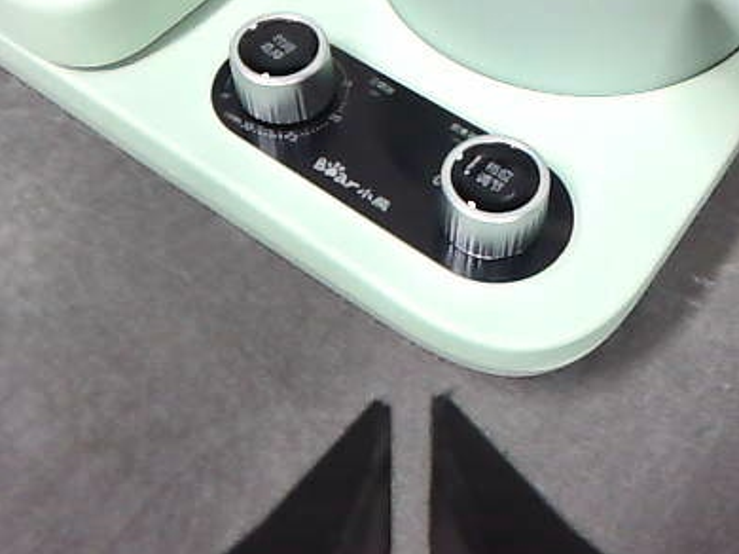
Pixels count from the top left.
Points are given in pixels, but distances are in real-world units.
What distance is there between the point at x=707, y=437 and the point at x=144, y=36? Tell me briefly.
Roughly 235mm in a straight line.
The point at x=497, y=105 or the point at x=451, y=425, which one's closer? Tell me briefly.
Should be the point at x=451, y=425.
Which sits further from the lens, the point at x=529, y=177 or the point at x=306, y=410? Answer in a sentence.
The point at x=306, y=410 is further away.
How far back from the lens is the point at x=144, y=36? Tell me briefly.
About 297mm.
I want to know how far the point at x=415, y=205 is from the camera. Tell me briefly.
Somewhere near 267mm.
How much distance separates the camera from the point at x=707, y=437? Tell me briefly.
Approximately 286mm.
